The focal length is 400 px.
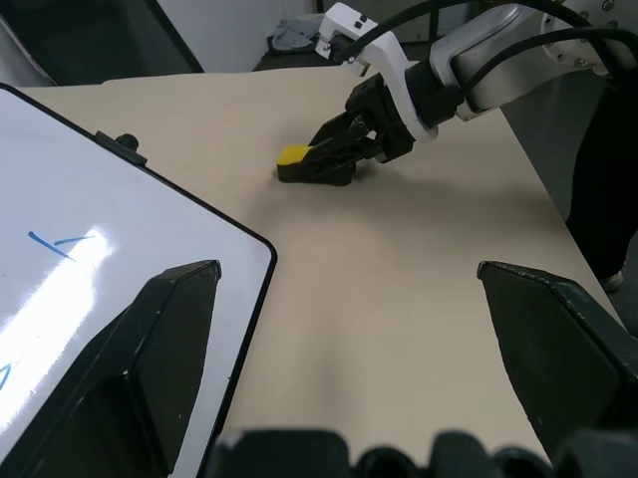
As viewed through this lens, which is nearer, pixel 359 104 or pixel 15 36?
pixel 359 104

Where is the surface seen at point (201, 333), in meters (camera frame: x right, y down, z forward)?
(-0.026, 0.021, 0.088)

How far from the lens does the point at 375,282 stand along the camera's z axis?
0.28 m

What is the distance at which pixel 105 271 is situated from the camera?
19.1 cm

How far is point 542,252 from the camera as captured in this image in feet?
0.94

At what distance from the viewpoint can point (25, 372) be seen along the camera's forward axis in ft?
0.49

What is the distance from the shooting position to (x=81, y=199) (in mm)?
204

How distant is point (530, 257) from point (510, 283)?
224mm

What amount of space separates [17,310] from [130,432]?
0.444 feet

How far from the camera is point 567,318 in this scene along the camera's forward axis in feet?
0.22

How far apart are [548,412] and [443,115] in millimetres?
250

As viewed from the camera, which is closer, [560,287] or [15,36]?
[560,287]

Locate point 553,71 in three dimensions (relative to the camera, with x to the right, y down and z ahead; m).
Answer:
(0.154, -0.112, 0.254)

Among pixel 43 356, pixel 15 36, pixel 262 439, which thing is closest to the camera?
pixel 262 439

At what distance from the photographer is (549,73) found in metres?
0.26

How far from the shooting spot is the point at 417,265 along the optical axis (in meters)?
0.28

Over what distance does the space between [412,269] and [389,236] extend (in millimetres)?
36
